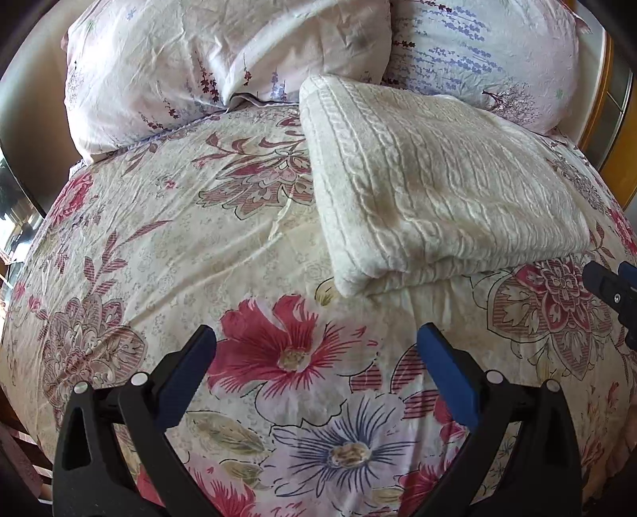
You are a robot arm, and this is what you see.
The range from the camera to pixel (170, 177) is 19.8cm.
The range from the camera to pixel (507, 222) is 10.4cm.
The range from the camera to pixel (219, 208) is 16.3cm.
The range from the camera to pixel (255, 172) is 18.8cm.
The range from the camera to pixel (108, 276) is 13.7cm.
